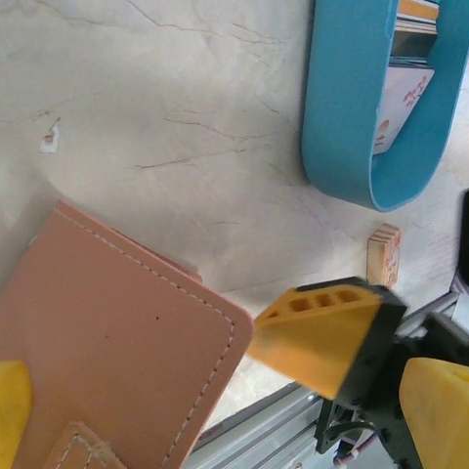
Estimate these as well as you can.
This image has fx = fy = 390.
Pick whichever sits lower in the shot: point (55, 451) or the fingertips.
Point (55, 451) is lower in the shot.

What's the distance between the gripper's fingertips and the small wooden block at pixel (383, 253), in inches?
It's 10.0in.

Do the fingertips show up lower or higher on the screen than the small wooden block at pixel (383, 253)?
In the image, the fingertips appear lower than the small wooden block at pixel (383, 253).

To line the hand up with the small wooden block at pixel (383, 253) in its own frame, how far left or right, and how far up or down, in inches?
The gripper should go 5.4in right and 2.9in down.

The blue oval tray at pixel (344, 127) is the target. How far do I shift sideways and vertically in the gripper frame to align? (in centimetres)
You'd move 6.0cm right and 4.0cm up.

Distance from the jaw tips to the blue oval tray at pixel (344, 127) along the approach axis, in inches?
4.4in in the pointing direction.

